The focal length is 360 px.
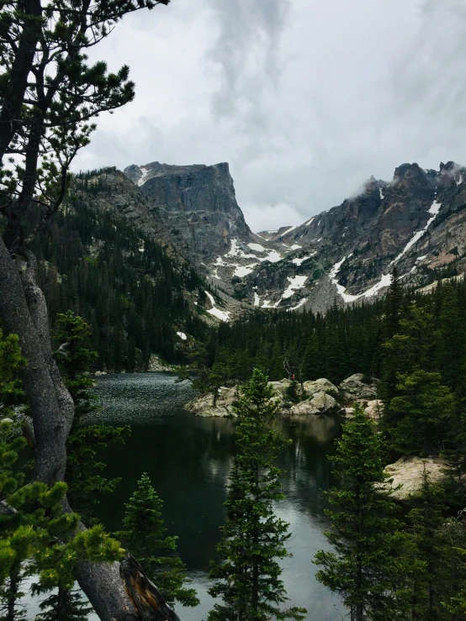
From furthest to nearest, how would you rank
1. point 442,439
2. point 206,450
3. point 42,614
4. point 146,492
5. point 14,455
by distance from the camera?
point 206,450 > point 442,439 > point 146,492 > point 42,614 > point 14,455

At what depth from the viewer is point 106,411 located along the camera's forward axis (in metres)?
53.1

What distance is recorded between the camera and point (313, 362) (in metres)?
78.8

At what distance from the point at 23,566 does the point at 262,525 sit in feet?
32.8

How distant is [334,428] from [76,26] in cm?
5148

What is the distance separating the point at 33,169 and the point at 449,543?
17.9 m

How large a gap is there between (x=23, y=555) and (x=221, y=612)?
11665 millimetres

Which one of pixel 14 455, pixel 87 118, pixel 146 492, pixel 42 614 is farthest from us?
pixel 146 492

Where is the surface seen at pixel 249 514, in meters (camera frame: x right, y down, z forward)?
(0.59, 7.36, 12.92)

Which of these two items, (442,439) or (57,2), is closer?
(57,2)

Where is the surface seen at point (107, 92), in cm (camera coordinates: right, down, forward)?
(-249, -432, 711)

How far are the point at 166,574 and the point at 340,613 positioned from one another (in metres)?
10.5

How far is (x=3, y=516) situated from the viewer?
5094mm

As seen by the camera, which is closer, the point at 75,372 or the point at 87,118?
the point at 87,118

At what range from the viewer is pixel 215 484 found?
3067 cm

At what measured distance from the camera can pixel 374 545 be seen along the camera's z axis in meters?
12.9

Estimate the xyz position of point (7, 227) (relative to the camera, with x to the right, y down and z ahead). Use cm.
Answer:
(-411, -152, 656)

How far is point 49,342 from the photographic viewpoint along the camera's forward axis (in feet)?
22.0

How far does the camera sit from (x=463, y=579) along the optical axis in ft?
39.7

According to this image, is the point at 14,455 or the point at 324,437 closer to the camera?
the point at 14,455

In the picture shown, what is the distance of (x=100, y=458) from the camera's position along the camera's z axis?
113 ft

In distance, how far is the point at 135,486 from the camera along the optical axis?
2803 cm

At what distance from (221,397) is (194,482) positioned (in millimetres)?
34645
